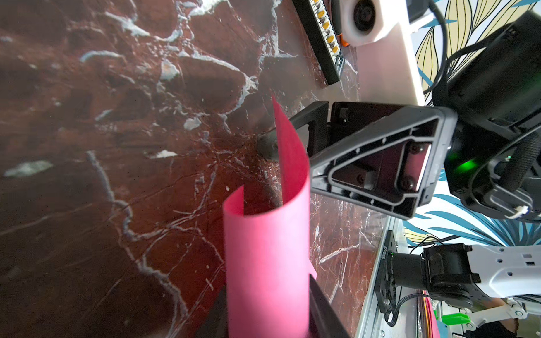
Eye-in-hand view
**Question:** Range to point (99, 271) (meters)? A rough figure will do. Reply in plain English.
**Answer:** Looking through the camera, point (99, 271) is about 0.09 m away.

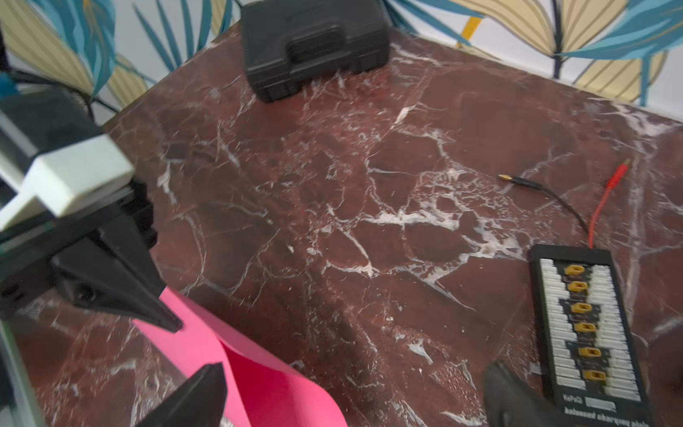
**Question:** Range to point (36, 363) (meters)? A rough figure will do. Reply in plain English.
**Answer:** Looking through the camera, point (36, 363) is about 0.34 m away.

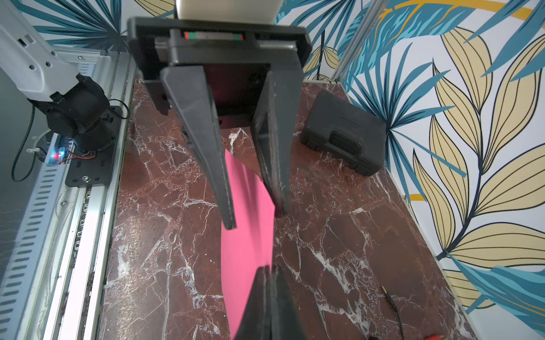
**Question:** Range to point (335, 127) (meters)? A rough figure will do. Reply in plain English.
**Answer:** Looking through the camera, point (335, 127) is about 0.54 m away.

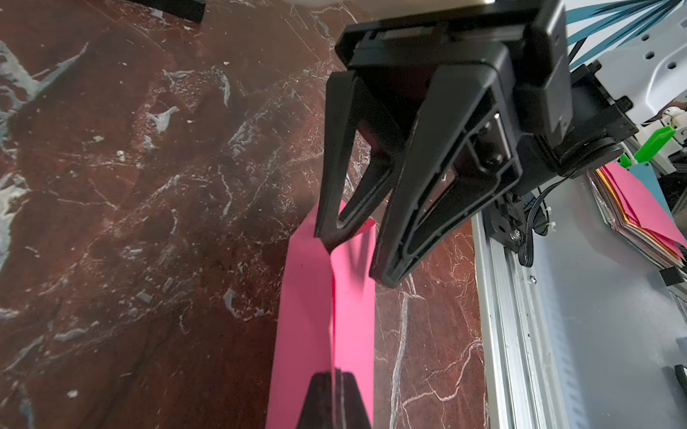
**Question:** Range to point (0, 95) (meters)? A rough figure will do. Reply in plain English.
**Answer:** Looking through the camera, point (0, 95) is about 0.16 m away.

